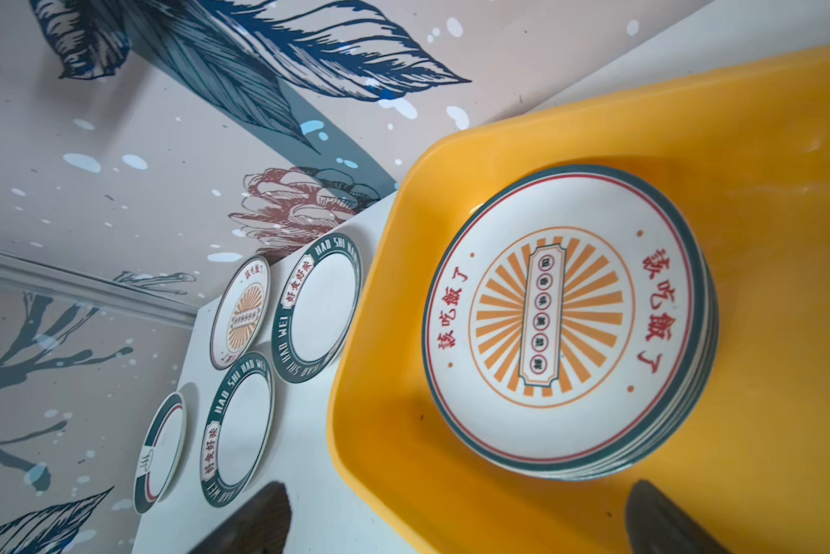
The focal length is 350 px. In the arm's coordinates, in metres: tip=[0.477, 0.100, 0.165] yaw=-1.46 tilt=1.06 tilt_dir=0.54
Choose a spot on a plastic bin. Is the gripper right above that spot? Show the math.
Plastic bin: pixel (372, 424)
Spot straight below the gripper: (607, 486)
Error right in the picture ≈ -0.158 m
Error up in the picture ≈ 0.041 m
Picture right, in the arm's axes = (cos(yaw), sin(yaw)) = (cos(-1.46), sin(-1.46)) = (0.111, -0.994)
Picture up, in the arm's axes = (-sin(yaw), cos(yaw)) = (0.994, 0.111)
Move = error right · picture right + error up · picture up = -0.158 · (0.111, -0.994) + 0.041 · (0.994, 0.111) = (0.023, 0.162) m
Target = tip + move = (0.477, 0.100) + (0.023, 0.162) = (0.500, 0.262) m
Length of the move = √(0.023² + 0.162²) = 0.164 m
Lined up (within 0.02 m)? 0.164 ≥ 0.02, so no
